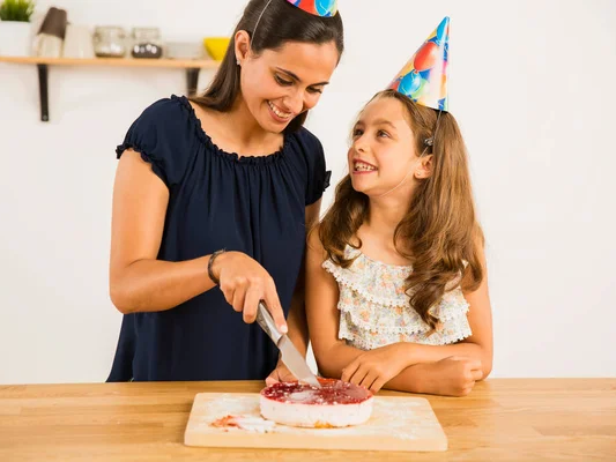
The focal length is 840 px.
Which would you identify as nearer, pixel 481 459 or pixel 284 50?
pixel 481 459

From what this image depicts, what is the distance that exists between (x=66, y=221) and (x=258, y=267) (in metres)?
2.25

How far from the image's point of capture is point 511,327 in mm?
3602

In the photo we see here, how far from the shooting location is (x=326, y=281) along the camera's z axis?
5.52 feet

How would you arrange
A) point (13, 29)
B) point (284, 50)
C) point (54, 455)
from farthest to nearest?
point (13, 29)
point (284, 50)
point (54, 455)

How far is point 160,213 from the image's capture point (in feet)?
5.04

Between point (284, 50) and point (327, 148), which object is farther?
point (327, 148)

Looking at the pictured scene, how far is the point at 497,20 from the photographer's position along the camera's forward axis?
137 inches

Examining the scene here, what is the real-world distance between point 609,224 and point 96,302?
85.7 inches

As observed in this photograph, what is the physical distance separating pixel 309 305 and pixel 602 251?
2.30 m

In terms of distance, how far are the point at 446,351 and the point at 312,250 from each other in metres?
0.35

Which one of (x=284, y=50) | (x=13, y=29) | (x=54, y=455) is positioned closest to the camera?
(x=54, y=455)

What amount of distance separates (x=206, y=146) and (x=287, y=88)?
22 centimetres

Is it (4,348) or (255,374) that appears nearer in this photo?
(255,374)

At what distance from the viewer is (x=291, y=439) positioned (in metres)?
1.16

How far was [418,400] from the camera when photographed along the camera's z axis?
1.36 m

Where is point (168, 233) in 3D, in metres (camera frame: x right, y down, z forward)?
(-0.27, 0.01, 1.60)

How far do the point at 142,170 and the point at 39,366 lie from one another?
2.12m

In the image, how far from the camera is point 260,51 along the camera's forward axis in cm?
152

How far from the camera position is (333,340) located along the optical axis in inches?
64.3

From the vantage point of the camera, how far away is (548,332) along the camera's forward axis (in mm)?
3625

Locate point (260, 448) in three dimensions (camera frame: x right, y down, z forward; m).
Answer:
(-0.07, 0.30, 1.15)

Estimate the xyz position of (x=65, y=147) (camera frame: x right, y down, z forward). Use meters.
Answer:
(-0.95, -0.33, 3.29)
